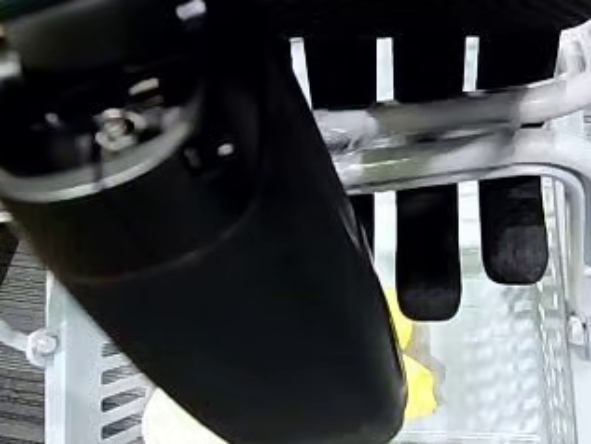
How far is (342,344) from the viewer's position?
0.081 meters

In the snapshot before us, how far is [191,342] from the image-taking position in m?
0.072

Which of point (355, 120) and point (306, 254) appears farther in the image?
point (355, 120)

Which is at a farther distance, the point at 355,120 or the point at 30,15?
the point at 355,120

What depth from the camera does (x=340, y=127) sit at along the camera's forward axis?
0.112 meters

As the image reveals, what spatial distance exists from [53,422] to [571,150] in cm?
30.6

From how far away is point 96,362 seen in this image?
0.341m

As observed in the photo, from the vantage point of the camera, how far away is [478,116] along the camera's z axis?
0.106 m

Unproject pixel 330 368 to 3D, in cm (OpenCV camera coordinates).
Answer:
(0.5, 2.1, 8.3)

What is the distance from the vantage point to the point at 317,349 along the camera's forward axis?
0.260 feet

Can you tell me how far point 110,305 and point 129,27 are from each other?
0.030m

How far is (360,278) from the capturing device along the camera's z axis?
7.9cm

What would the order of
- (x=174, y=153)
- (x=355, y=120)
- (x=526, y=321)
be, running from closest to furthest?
(x=174, y=153), (x=355, y=120), (x=526, y=321)

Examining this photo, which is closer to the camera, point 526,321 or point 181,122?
point 181,122

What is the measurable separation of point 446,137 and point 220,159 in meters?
0.064

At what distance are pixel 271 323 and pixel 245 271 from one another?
0.034 ft

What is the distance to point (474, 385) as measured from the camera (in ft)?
1.478

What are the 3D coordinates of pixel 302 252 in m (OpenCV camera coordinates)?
(0.001, 0.004, 0.069)

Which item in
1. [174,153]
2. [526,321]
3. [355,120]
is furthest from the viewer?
[526,321]

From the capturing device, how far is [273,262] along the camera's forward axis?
0.067 metres

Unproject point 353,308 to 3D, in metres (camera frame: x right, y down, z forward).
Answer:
(0.008, 0.012, 0.079)
